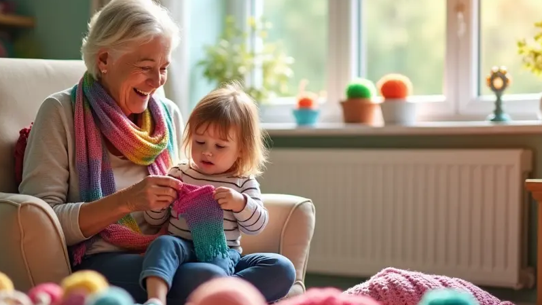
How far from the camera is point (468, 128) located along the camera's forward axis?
9.93 ft

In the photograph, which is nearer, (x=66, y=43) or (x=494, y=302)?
(x=494, y=302)

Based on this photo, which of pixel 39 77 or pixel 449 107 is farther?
pixel 449 107

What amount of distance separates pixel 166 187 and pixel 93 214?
0.19 m

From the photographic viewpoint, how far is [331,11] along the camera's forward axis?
354 centimetres

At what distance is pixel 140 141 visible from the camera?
2.03 metres

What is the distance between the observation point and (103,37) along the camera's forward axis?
204cm

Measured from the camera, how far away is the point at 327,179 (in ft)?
11.0

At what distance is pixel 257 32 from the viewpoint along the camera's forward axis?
3.74 metres

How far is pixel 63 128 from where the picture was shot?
1977 mm

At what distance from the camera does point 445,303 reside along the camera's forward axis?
1.16 metres

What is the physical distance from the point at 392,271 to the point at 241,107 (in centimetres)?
78

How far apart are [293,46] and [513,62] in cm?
98

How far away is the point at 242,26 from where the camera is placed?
3.78 metres

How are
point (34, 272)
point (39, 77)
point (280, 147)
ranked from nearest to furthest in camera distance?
point (34, 272) → point (39, 77) → point (280, 147)

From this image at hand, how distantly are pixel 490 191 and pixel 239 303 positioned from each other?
6.92ft

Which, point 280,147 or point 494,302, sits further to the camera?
point 280,147

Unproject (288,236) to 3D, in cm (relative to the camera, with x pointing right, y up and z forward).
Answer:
(4, -22, 213)

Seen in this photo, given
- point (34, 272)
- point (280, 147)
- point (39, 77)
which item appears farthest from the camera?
point (280, 147)

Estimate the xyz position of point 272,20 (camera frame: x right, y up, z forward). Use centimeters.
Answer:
(1, 60, 377)

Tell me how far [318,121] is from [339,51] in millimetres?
314

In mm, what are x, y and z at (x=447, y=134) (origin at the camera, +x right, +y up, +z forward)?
(660, 69, 3106)

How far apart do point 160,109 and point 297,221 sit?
1.54 ft
